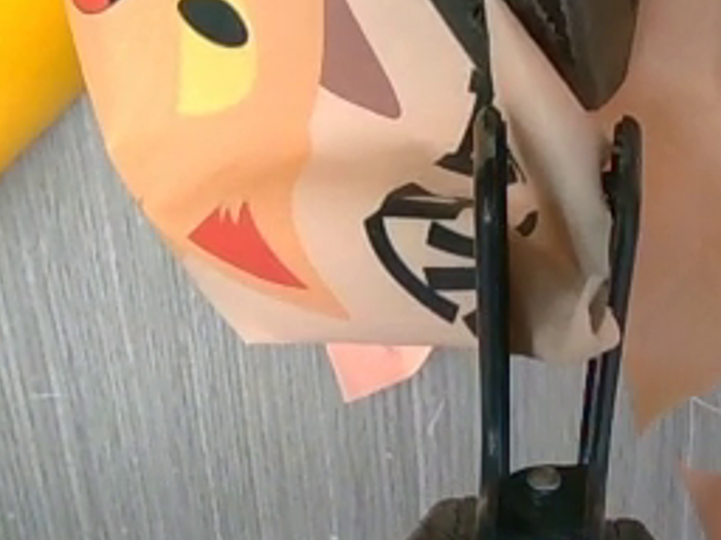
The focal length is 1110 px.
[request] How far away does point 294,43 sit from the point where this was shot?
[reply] The camera is separated from point 294,43 by 19 centimeters.
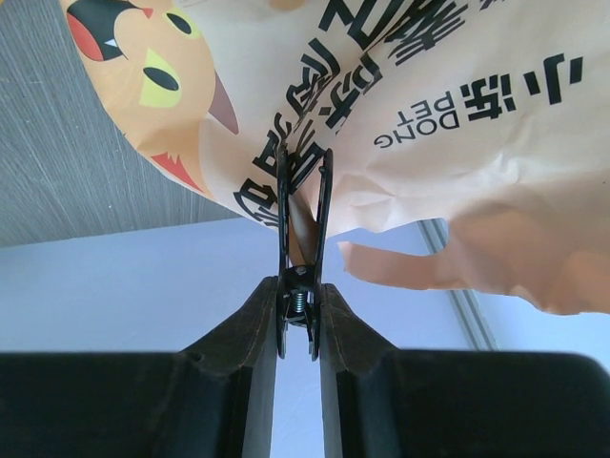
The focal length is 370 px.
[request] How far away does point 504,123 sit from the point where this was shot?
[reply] The camera is separated from point 504,123 by 12 centimeters.
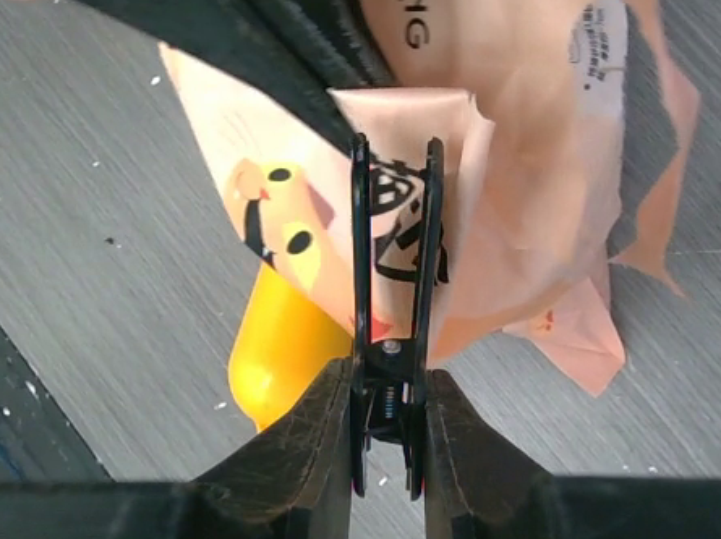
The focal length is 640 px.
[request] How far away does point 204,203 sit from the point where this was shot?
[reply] The camera is separated from point 204,203 by 36 centimeters.
